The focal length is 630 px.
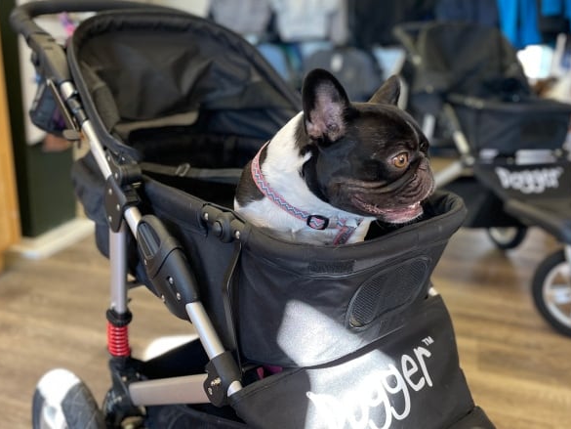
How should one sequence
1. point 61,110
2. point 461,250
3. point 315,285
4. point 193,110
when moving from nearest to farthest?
1. point 315,285
2. point 61,110
3. point 193,110
4. point 461,250

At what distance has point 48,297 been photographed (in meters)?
2.37

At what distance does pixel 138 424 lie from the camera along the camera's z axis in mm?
1478

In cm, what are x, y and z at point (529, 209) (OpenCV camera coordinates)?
(83, -2, 214)

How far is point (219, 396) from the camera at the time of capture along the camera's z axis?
102 cm

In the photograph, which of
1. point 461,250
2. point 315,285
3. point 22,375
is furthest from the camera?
point 461,250

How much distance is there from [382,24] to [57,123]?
2.90 meters

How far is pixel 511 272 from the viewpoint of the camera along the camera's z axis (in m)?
2.70

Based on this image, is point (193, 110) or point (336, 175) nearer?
point (336, 175)

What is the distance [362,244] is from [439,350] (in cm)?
35

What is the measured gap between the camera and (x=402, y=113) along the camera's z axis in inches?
40.7

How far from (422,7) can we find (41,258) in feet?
8.79

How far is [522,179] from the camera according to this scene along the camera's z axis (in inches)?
88.4

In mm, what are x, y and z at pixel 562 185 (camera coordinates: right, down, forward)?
(1003, -106, 2259)

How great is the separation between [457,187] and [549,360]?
0.70 m

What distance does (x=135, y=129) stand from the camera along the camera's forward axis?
1.44m

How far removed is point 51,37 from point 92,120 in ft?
0.90

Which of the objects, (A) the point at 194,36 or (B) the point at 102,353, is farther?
(B) the point at 102,353

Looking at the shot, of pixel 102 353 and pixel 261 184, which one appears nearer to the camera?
pixel 261 184

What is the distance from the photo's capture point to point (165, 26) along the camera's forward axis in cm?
158

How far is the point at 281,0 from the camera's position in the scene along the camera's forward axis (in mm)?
3881

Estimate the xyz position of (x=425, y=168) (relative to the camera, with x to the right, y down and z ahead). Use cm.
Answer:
(23, -7, 102)

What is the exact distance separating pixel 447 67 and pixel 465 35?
195 millimetres
